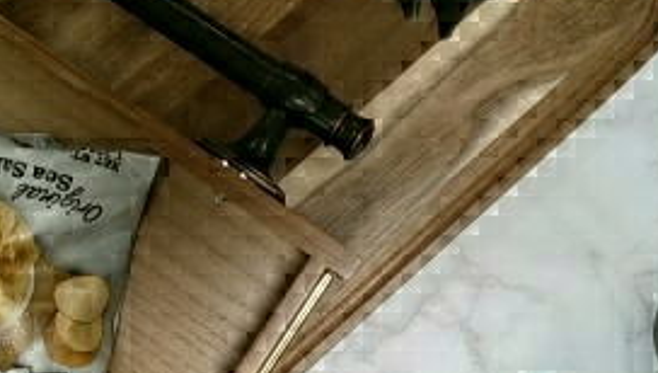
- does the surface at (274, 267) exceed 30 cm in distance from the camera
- Yes.
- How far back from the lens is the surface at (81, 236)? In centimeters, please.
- 37.6 cm.
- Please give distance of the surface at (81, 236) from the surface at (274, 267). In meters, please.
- 0.103 m.
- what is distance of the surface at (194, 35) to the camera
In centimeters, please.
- 36.9 cm.
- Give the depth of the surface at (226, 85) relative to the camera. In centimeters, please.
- 43.7 cm.
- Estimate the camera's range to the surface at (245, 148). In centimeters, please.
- 35.3 cm.
